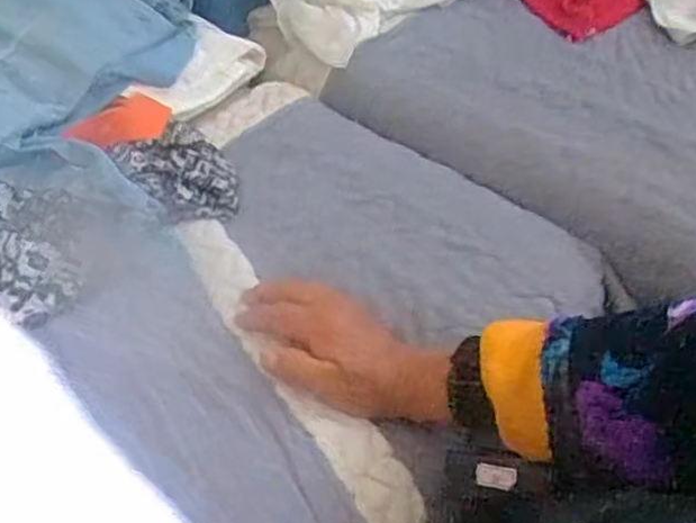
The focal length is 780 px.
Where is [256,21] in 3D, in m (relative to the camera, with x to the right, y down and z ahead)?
(-0.104, -0.274, 0.872)

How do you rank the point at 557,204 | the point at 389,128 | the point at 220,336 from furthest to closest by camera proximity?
the point at 389,128
the point at 557,204
the point at 220,336

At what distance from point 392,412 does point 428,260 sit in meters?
0.143

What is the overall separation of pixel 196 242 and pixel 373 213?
5.85 inches

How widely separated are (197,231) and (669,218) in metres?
0.369

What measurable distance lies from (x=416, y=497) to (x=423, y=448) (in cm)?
3.1

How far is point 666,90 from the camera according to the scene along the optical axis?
707 millimetres

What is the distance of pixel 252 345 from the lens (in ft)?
1.790

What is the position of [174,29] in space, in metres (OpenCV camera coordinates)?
(-0.175, -0.235, 0.766)

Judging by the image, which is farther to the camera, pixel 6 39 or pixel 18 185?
pixel 6 39

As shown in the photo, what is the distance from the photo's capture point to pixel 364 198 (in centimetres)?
65.8

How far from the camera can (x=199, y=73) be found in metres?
0.770

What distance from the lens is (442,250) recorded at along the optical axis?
2.032ft

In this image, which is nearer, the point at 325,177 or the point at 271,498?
the point at 271,498

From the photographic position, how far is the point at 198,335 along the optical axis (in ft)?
1.854

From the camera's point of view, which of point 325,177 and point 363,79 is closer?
point 325,177

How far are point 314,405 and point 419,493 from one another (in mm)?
86

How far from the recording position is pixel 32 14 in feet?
2.575

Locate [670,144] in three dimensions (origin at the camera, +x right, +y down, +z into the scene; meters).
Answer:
(0.259, -0.095, 0.644)

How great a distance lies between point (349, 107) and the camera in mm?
756

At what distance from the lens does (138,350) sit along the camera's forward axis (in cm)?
55.4

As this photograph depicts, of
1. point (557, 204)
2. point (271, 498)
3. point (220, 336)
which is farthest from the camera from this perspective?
point (557, 204)

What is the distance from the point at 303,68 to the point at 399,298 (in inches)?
12.48
